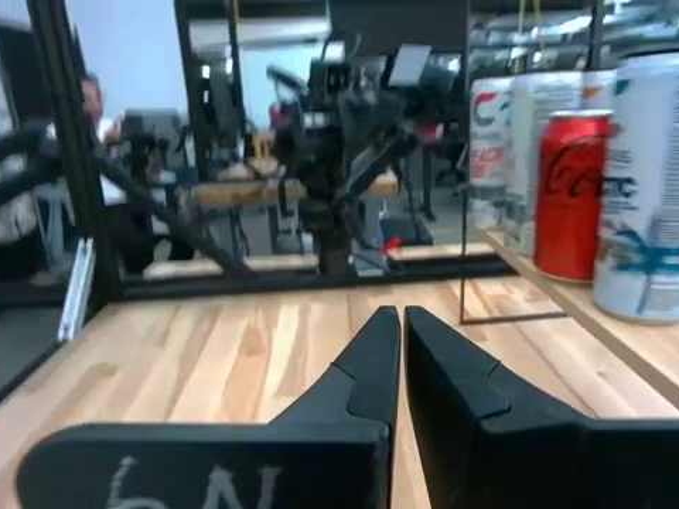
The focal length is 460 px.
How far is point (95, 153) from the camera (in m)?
0.65
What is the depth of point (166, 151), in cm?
244.3
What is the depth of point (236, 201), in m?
2.08
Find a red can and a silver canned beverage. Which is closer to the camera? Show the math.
Red can: at (573, 140), depth ≈ 30.2 cm
Silver canned beverage: at (599, 79), depth ≈ 35.1 cm
Comparison: 30.2 < 35.1
Closer to the camera: red can
